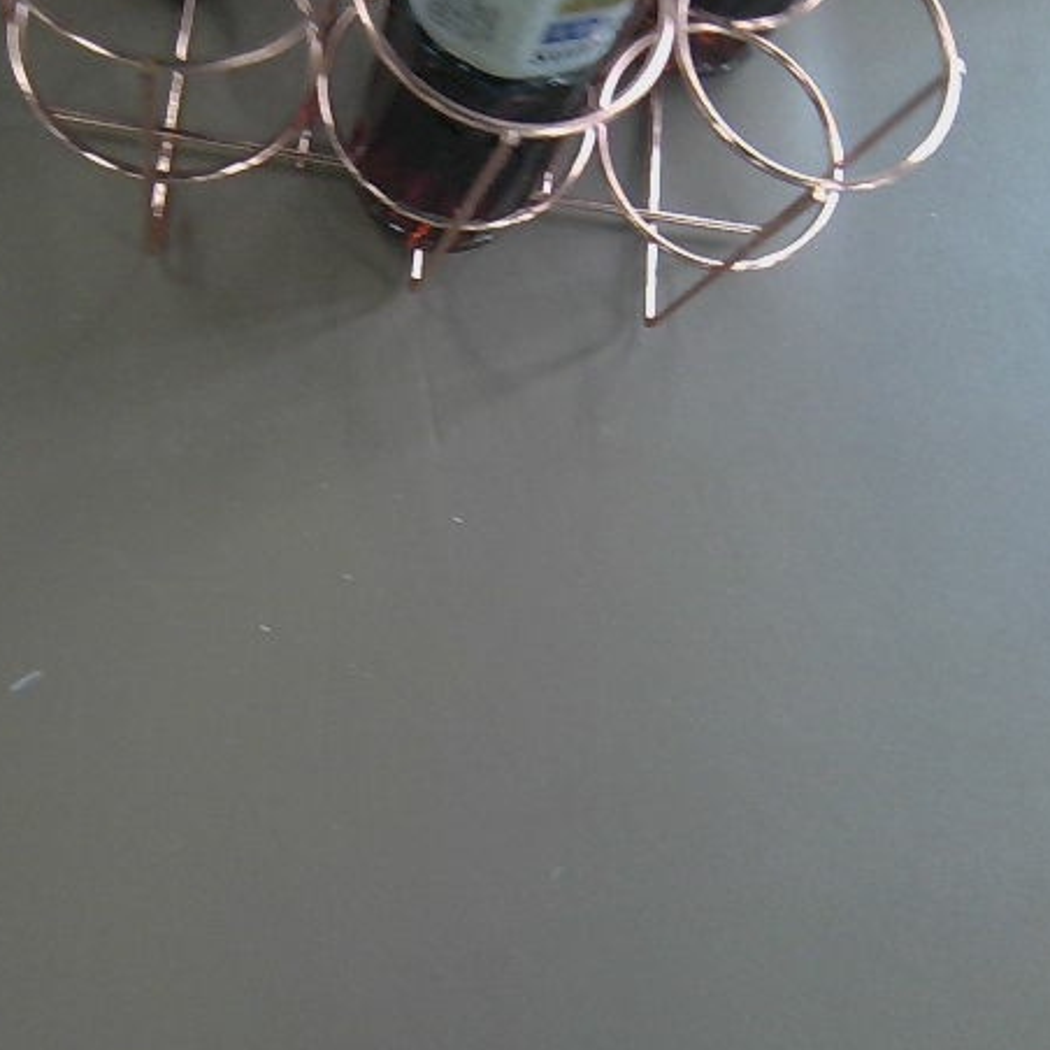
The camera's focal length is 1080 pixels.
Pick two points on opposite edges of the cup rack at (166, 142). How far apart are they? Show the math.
True span ≈ 33.5 cm
Edges: (63, 141), (941, 141)
Span in the image = 941 - 63 = 878 px
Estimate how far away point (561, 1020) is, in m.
0.35
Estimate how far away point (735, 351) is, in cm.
41.0
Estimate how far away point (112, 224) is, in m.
0.36
